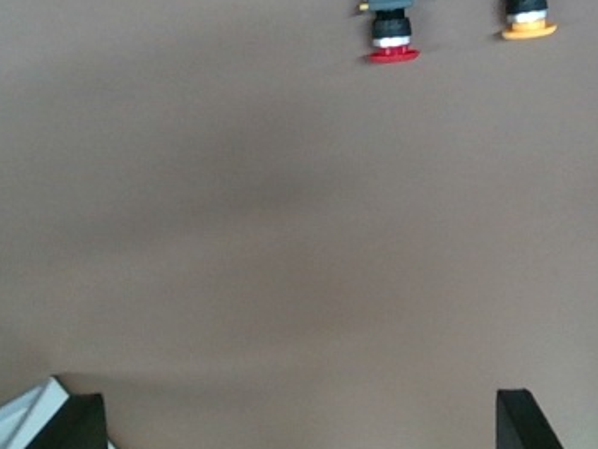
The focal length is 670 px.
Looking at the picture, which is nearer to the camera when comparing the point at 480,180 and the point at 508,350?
the point at 480,180

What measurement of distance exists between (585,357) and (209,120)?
393 mm

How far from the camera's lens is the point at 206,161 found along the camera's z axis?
539 millimetres

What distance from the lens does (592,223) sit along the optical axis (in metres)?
0.540

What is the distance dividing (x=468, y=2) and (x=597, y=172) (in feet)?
0.578

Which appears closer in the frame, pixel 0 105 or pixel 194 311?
pixel 0 105

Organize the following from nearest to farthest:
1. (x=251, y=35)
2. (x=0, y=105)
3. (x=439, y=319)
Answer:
(x=251, y=35) < (x=0, y=105) < (x=439, y=319)

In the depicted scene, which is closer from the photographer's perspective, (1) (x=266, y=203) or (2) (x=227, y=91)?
(2) (x=227, y=91)

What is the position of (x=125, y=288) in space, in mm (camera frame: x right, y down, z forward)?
(-149, 54, 592)

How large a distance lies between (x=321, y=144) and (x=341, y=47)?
0.080m

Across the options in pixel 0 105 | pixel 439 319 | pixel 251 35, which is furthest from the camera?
pixel 439 319

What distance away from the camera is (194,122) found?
526 millimetres

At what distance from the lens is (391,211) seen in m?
0.547

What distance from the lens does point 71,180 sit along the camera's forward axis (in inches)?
21.78

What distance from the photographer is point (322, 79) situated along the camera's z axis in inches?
19.85

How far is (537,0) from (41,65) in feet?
1.228

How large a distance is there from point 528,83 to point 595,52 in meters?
0.055

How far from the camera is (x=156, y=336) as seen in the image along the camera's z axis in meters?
0.610

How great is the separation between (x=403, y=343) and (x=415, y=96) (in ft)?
0.741

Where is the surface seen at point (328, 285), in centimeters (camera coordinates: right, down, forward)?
(2.6, 5.1, 57.9)

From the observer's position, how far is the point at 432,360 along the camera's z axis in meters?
0.606

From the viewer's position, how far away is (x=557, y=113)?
0.503m

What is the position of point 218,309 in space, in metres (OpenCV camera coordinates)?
(-0.069, 0.073, 0.596)
